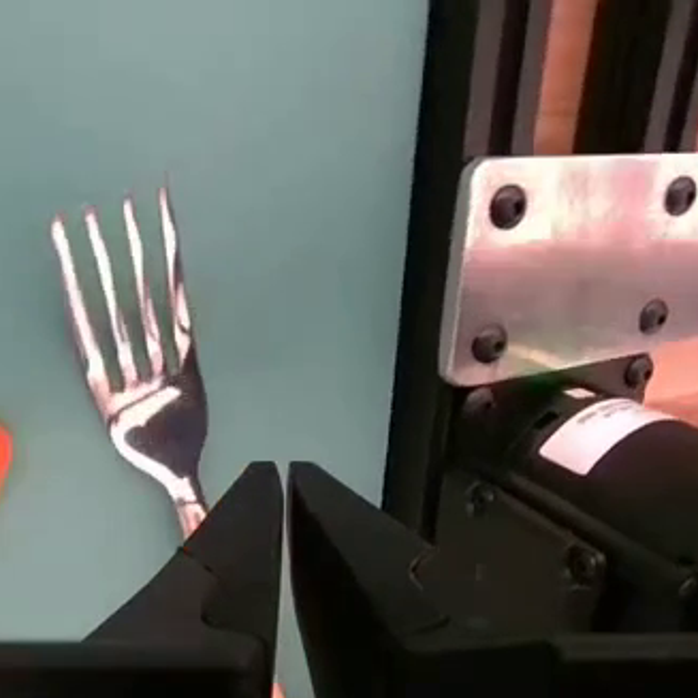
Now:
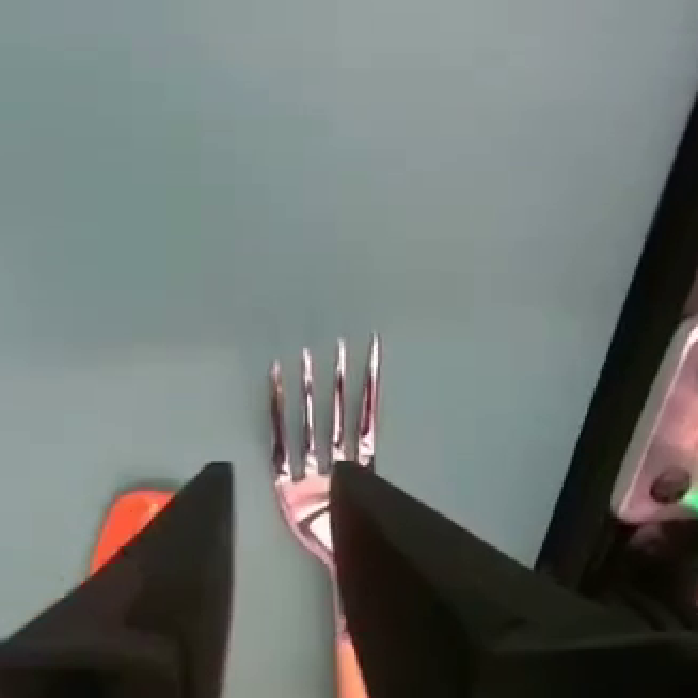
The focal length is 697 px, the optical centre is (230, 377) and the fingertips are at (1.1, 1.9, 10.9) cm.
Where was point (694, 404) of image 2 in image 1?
[493, 253]
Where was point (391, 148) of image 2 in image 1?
out of view
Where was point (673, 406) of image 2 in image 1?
[474, 257]
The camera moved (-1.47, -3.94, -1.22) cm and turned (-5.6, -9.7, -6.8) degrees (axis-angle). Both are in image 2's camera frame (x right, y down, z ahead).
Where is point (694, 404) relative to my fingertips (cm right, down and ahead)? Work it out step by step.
Match in image 1: (493, 253)
Lens distortion: small
Without the rotation = (493, 253) rotated by (5.6, 9.7, 6.8) degrees = (665, 210)
Parallax in y = 210 - 404 = -194 px
Pixels from centre = 210 - 377 = -167 px
Depth = (focal length × move down - pixels from centre × move ahead) / parallax = (697 × (-3.94) - (-167) × (-1.22)) / (-194) = (-2746.18 - 203.74) / (-194) = -2949.92 / (-194) = 15.2 cm
Right of the camera ≈ 10.3 cm
Down from the camera ≈ 0.6 cm
From the fingertips = (right, down, depth) - fingertips = (10.3, 0.6, 15.2) - (1.1, 1.9, 10.9) = (9.2, -1.3, 4.3) cm
Between the fingers? no
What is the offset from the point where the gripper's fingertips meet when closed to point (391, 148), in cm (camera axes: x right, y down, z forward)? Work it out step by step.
Match in image 1: out of view, so can't triangulate
Estimated depth ≈ 12.6 cm
Right of the camera = (x - centre x) × depth / focal length = (391 - 230) × 12.6 / 697 = 2.9 cm
Down from the camera = (y - centre y) × depth / focal length = (148 - 377) × 12.6 / 697 = -4.1 cm
From the fingertips = (right, down, depth) - fingertips = (2.9, -4.1, 12.6) - (1.1, 1.9, 10.9) = (1.8, -6.0, 1.7) cm
Between the fingers? no
